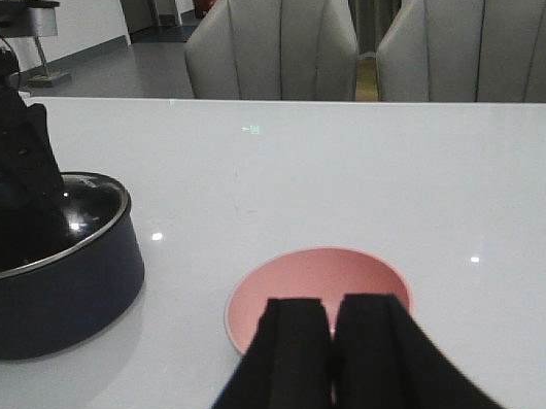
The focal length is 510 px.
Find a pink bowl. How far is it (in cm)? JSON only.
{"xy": [327, 274], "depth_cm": 42.8}
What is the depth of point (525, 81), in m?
1.185
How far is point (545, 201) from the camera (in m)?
0.578
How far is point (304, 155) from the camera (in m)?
0.736
